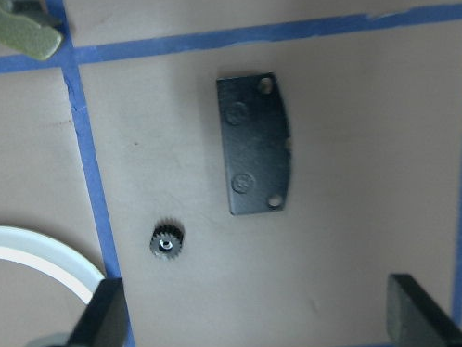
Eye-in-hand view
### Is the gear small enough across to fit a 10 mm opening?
No.

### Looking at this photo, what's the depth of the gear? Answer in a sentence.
The gear has a depth from the camera of 280 mm.

